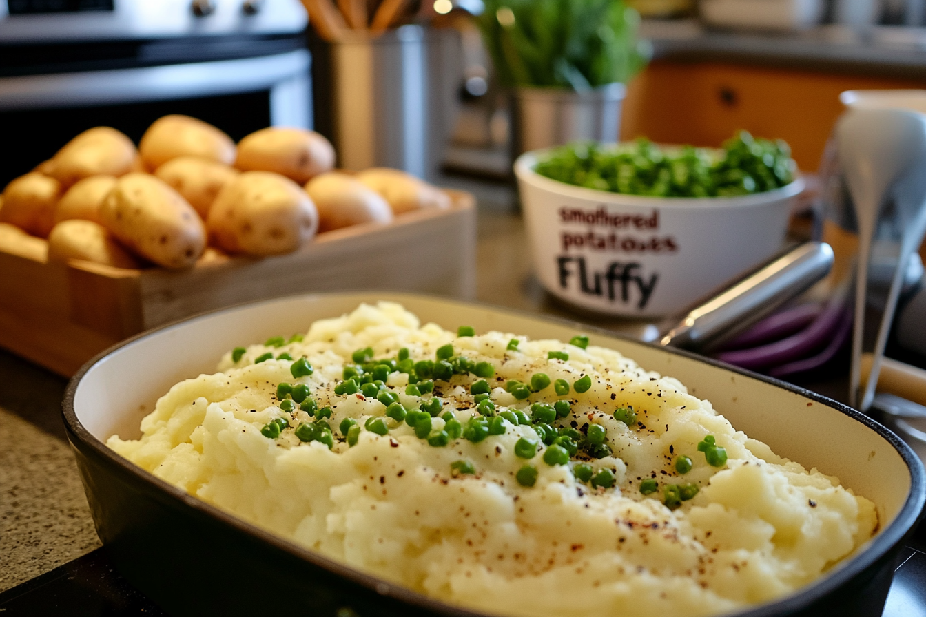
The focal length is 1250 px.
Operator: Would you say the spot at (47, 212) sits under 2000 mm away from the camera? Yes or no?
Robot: yes
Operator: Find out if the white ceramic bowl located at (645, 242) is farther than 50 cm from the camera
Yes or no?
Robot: yes
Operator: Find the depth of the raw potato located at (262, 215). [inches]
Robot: 27.7 in
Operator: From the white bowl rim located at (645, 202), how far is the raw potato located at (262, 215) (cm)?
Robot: 23.9 cm
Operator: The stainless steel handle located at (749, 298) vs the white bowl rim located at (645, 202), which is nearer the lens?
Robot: the stainless steel handle
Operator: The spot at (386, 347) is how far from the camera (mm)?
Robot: 632 mm
